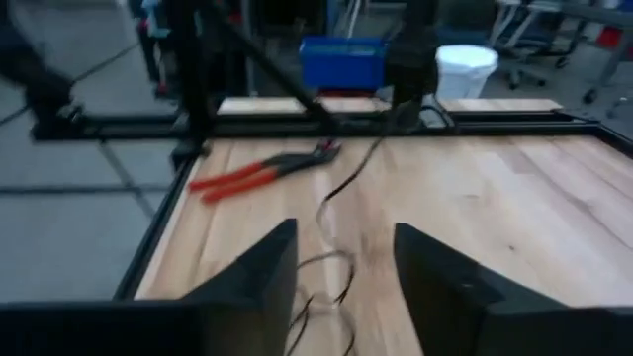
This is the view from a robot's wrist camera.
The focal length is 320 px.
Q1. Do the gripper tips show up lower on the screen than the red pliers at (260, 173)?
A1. Yes

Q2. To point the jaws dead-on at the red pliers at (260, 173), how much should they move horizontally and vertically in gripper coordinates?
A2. Left 3.7 in / down 3.9 in

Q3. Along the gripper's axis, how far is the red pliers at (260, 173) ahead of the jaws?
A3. Approx. 13.6 in

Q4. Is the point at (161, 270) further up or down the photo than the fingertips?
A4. Down

